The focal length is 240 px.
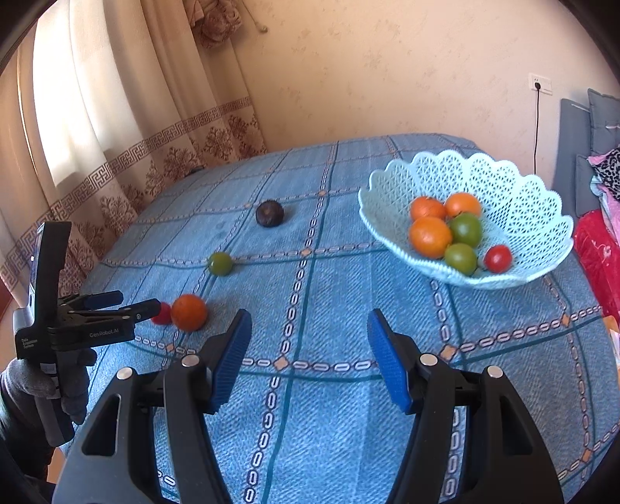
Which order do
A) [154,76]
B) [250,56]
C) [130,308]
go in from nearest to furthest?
[130,308], [154,76], [250,56]

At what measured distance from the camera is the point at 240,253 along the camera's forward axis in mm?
296

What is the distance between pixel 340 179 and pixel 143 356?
0.375 m

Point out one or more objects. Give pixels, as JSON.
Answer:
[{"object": "grey glove", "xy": [39, 380]}]

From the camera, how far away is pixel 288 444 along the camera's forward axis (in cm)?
12.4

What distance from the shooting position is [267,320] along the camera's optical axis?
0.688ft

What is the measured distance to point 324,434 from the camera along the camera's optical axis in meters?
0.124

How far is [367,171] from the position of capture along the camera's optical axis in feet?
1.221

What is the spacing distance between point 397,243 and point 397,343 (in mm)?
130

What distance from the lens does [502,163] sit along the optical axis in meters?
0.201

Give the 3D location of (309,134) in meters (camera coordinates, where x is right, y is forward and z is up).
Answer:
(0.011, 1.106, 0.606)

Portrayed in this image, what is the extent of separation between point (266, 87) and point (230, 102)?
0.193 m

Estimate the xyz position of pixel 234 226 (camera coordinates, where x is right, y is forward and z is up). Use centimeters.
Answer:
(-11.2, 35.2, 4.3)

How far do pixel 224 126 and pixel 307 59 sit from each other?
527mm

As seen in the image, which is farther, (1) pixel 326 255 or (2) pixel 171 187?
(2) pixel 171 187

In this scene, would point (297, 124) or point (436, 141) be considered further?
point (297, 124)

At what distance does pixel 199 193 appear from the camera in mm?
483

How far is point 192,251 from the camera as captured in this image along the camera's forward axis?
327 millimetres
